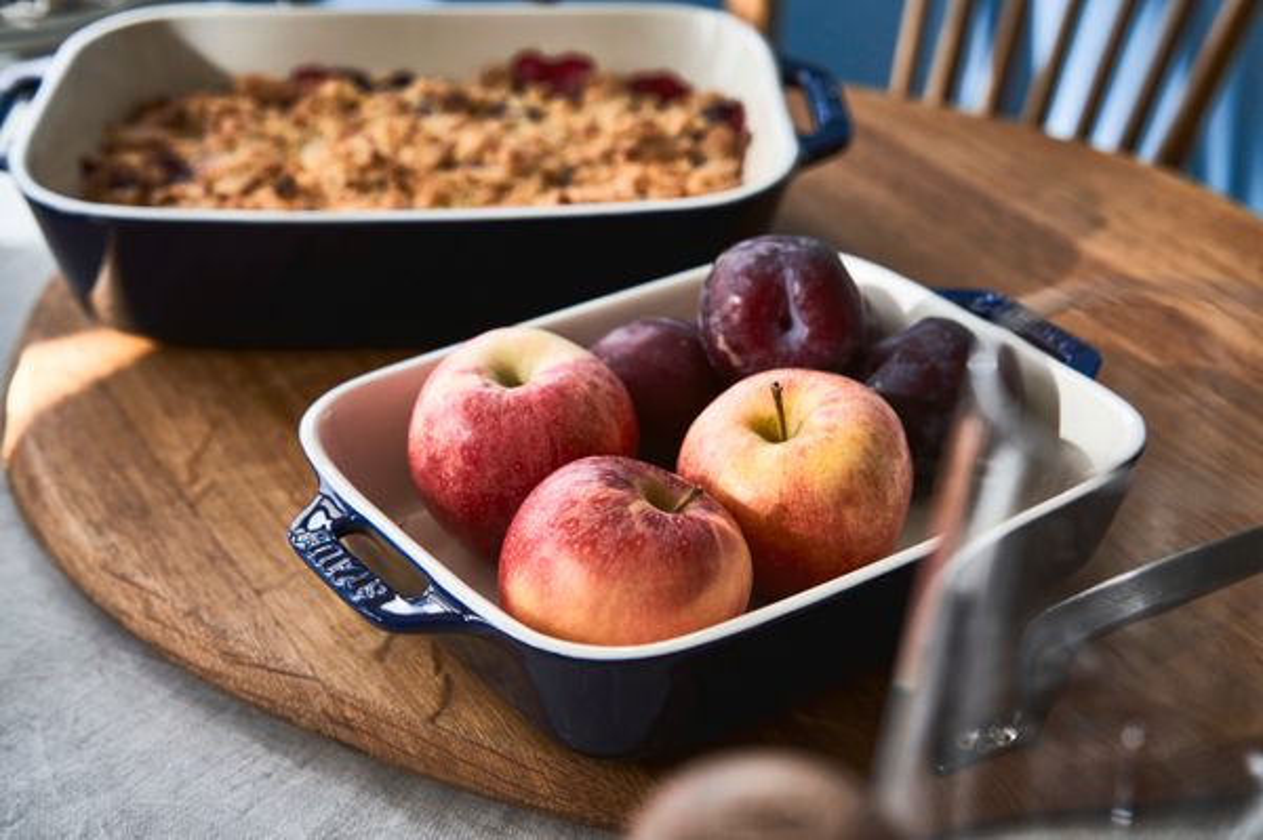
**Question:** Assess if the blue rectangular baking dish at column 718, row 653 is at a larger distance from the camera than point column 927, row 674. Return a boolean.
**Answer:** true

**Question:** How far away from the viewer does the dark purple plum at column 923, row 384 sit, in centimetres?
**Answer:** roughly 75.4 centimetres

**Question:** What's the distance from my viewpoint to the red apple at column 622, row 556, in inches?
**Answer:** roughly 25.8 inches

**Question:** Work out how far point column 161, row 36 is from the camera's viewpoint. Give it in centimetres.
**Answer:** roughly 108.9 centimetres

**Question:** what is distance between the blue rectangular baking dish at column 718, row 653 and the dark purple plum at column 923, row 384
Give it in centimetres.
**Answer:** roughly 15.4 centimetres

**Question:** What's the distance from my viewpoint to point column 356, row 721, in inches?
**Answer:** roughly 28.2 inches

